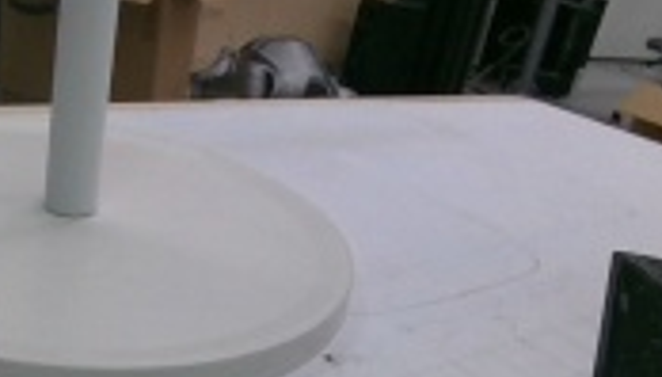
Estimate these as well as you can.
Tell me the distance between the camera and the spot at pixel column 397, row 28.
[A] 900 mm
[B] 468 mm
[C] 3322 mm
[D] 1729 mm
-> C
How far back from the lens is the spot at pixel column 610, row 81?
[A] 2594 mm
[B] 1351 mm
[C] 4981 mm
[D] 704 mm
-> C
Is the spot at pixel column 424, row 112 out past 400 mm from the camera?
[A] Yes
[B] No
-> A
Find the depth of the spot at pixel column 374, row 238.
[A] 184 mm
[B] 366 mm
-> B
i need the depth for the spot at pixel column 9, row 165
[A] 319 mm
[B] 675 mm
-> A
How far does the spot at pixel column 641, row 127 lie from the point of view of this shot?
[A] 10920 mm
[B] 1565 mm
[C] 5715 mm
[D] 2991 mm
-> D
